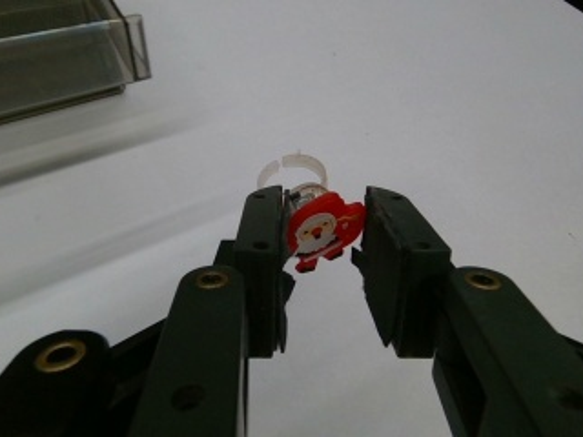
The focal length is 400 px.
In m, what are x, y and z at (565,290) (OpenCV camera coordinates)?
(0.157, 0.041, 0.222)

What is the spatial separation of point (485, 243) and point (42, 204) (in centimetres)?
24.9

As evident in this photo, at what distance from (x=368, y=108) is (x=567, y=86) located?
0.649ft

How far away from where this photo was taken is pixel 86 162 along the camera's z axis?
0.747 feet

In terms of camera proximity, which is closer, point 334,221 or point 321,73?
point 334,221

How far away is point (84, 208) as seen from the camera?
211 millimetres

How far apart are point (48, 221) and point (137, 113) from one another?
0.089m

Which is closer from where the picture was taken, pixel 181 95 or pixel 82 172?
pixel 82 172

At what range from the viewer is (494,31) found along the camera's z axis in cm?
37.9

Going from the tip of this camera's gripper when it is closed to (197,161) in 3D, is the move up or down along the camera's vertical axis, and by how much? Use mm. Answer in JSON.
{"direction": "up", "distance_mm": 42}

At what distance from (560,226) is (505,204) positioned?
1.43 inches

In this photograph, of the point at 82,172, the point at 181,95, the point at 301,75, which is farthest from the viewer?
the point at 301,75

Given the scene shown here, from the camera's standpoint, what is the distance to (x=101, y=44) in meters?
0.157

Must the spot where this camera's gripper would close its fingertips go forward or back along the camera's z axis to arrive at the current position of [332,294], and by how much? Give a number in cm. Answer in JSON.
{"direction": "forward", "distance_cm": 8.9}

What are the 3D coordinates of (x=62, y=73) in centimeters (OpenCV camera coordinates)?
(-9.2, -5.8, 15.9)

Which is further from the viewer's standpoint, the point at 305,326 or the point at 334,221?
the point at 305,326

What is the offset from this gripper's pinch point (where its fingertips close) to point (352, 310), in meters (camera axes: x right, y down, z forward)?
(0.019, 0.039, 0.085)

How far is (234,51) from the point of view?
11.96 inches

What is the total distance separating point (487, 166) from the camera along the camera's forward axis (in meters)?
0.271

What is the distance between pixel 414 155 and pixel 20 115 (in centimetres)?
24.7

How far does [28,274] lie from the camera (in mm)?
187

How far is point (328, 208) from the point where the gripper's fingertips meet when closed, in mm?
24

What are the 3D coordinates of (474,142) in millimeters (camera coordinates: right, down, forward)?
(132, -55, 283)

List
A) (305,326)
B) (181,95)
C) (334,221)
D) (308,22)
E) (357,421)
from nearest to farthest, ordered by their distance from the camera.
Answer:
1. (334,221)
2. (357,421)
3. (305,326)
4. (181,95)
5. (308,22)

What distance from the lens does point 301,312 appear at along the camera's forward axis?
0.195 meters

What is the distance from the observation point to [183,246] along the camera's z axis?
8.11 inches

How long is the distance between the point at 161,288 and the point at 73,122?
127 millimetres
